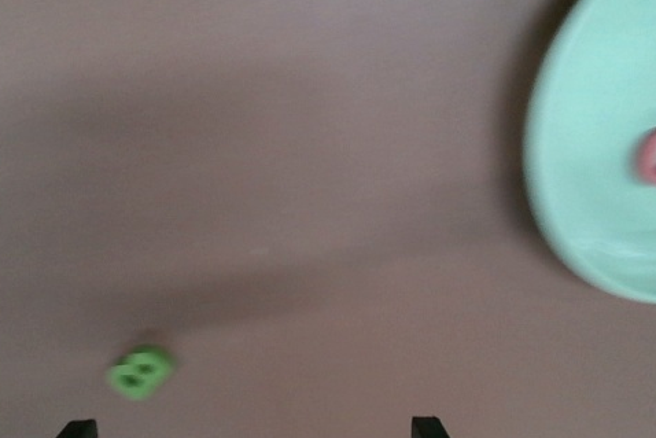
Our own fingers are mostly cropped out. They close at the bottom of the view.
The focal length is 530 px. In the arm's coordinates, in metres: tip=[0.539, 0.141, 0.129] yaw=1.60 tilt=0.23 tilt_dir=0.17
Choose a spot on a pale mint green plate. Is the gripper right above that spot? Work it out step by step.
Pale mint green plate: at (645, 242)
Going straight down, the gripper lands at: (259, 261)
Error right in the picture ≈ 0.211 m
Error up in the picture ≈ 0.009 m
Picture right, in the arm's axes = (cos(yaw), sin(yaw)) = (cos(1.60), sin(1.60)) = (-0.029, 1.000)
Picture up, in the arm's axes = (-sin(yaw), cos(yaw)) = (-1.000, -0.029)
Move = error right × picture right + error up × picture up = 0.211 × (-0.029, 1.000) + 0.009 × (-1.000, -0.029) = (-0.015, 0.211) m
Target = tip + move = (0.539, 0.141) + (-0.015, 0.211) = (0.524, 0.352) m
Length of the move = √((-0.015)² + 0.211²) = 0.212 m
Lined up (within 0.02 m)? 0.212 ≥ 0.02, so no
